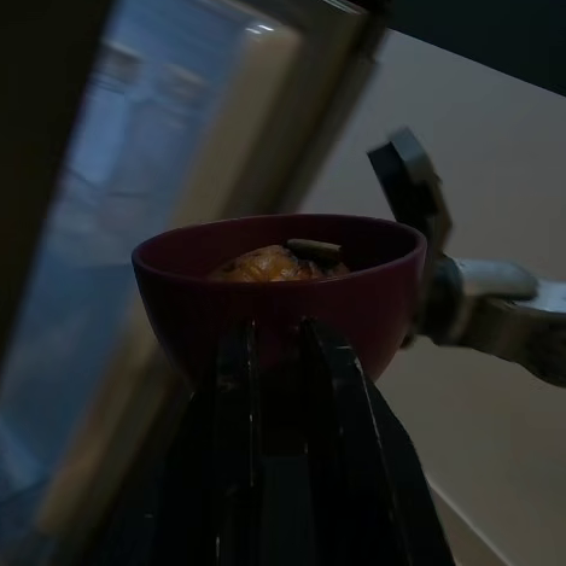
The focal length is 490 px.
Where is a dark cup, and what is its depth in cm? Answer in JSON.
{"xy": [367, 303], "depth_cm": 11.8}
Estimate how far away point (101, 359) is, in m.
0.39
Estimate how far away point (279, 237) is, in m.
0.20
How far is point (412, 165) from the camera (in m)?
0.26
